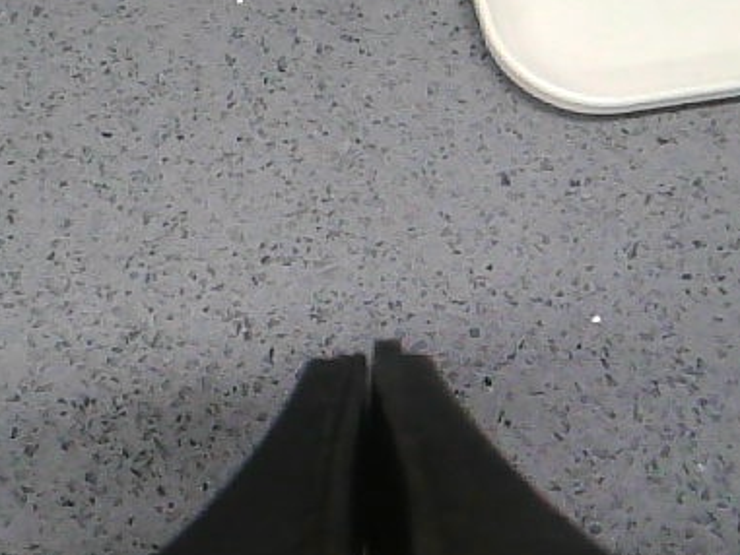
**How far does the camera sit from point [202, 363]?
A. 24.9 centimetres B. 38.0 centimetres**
A. 24.9 centimetres

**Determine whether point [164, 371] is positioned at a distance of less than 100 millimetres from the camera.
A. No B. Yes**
A. No

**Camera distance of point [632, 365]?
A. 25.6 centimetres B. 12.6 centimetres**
A. 25.6 centimetres

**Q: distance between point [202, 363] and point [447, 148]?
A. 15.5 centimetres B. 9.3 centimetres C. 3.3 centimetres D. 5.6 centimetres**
B. 9.3 centimetres

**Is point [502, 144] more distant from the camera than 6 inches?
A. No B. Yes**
B. Yes

